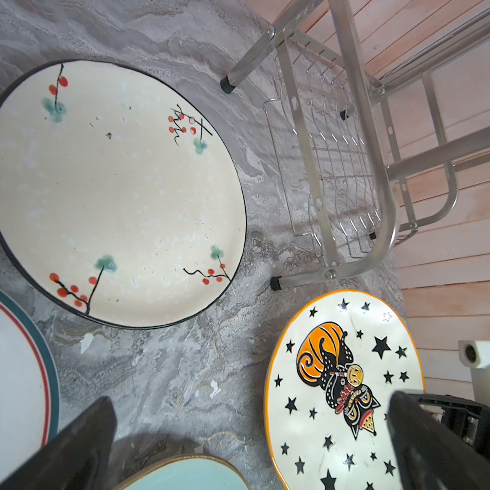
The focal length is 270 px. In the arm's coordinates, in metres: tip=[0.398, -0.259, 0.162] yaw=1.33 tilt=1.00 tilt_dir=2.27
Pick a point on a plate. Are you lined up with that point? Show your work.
Plate: at (113, 191)
Going straight down, the gripper lands at: (111, 374)
Error right in the image ≈ -0.018 m
Error up in the image ≈ 0.125 m
Image right, in the arm's axes = (cos(yaw), sin(yaw)) = (cos(1.33), sin(1.33)) = (0.238, 0.971)
Image up, in the arm's axes = (-sin(yaw), cos(yaw)) = (-0.971, 0.238)
Move = error right × image right + error up × image up = -0.018 × (0.238, 0.971) + 0.125 × (-0.971, 0.238) = (-0.126, 0.012) m
New position = tip + move = (0.398, -0.259) + (-0.126, 0.012) = (0.272, -0.247) m
Distance to move = √((-0.126)² + 0.012²) = 0.127 m
Lined up (within 0.02 m)? 0.127 ≥ 0.02, so no
